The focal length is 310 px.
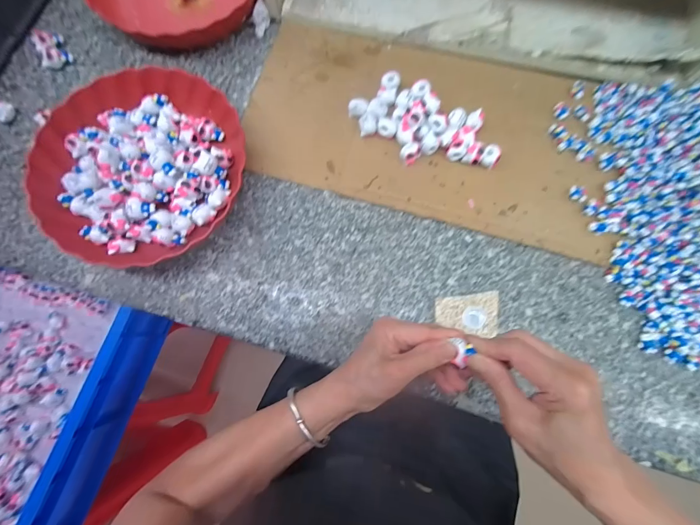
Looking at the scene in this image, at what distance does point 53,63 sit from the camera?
423 mm

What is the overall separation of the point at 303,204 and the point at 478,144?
0.752 ft

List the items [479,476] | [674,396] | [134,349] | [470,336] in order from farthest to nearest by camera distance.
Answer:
[134,349] > [479,476] > [674,396] > [470,336]

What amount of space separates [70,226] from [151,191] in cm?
10.5

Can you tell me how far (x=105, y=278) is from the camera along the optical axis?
1.244 ft

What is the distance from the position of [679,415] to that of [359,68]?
575mm

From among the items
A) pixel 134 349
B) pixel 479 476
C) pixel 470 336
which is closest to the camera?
pixel 470 336

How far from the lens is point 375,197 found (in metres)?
0.397

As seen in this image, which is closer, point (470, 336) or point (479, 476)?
point (470, 336)

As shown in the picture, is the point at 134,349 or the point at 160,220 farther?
the point at 134,349

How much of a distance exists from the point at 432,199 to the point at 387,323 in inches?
7.45

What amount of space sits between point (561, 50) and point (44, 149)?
658mm

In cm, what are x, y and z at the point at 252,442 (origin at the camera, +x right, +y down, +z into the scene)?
(-8.7, 16.2, 28.0)

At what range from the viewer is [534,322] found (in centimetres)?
36.9

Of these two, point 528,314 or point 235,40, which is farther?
point 235,40

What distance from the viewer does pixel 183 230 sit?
1.222 feet

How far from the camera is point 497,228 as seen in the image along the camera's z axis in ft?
1.256

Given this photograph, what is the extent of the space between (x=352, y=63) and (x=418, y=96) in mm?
114

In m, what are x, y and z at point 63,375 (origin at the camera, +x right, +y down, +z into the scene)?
(-0.510, 0.201, 0.556)

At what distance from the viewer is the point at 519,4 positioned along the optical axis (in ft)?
1.445

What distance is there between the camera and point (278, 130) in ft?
1.373

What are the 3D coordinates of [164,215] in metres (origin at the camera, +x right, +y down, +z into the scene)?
(-0.221, -0.056, 0.371)

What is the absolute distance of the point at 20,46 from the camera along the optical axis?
1.458 feet
